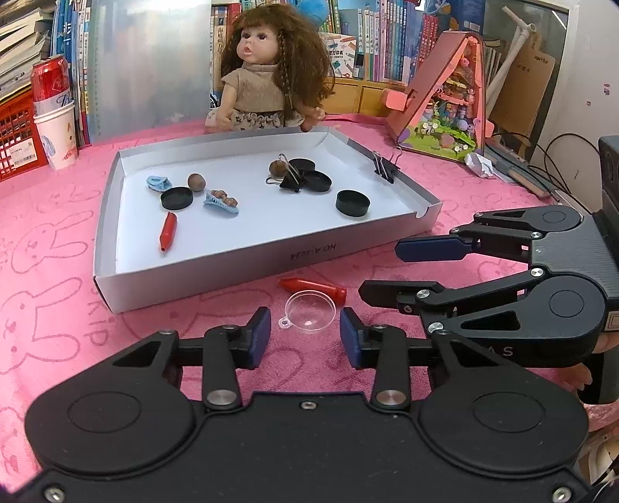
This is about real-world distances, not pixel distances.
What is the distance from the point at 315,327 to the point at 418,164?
35.3 cm

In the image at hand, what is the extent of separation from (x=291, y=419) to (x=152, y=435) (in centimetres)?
3.0

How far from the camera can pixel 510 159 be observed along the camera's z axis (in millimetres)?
510

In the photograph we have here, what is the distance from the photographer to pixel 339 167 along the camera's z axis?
364 mm

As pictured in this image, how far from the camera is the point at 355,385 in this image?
150 millimetres

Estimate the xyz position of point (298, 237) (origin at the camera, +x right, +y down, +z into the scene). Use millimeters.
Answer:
(-6, -4, 193)

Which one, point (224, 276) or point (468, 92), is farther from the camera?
point (468, 92)

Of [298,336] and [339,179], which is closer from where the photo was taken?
[298,336]

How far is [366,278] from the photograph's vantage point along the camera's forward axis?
0.720 feet

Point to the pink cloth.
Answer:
(57, 271)

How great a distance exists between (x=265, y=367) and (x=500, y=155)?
639 millimetres

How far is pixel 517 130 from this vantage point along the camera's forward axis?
1.968 ft

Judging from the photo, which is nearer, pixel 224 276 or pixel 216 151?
pixel 224 276

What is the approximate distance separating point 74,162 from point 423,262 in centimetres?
51.0

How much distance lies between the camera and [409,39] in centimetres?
55.4

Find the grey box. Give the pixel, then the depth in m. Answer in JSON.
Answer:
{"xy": [217, 278], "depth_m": 0.182}

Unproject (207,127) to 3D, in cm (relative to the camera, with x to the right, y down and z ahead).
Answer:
(-15.6, -18.1, 40.1)

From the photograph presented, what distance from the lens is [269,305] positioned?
18.7 cm

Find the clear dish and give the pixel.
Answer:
(310, 315)

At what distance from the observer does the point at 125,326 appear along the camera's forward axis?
155 millimetres
